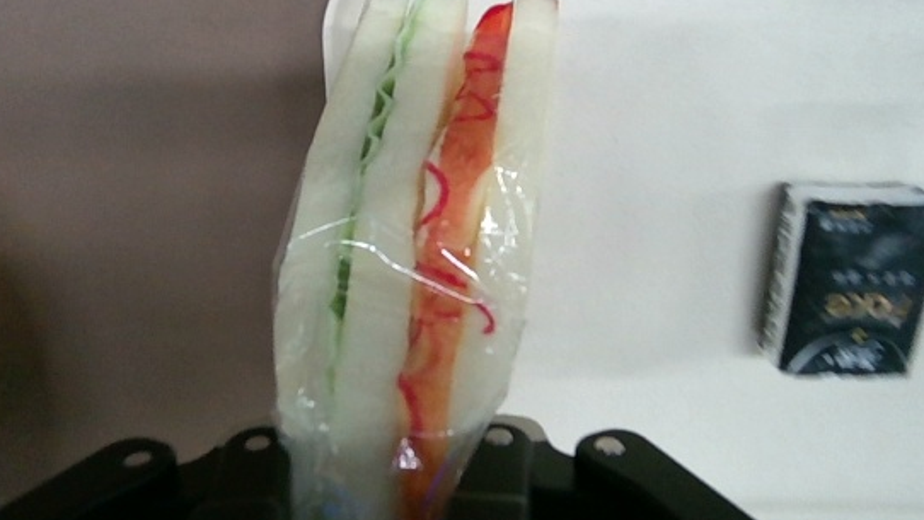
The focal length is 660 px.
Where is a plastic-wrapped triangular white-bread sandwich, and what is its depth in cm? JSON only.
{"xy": [404, 273], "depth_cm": 13.4}
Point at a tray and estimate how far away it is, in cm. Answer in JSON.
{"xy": [730, 70], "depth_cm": 25.5}
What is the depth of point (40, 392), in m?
0.304
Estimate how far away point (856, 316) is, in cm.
25.4
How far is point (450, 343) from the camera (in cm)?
12.9
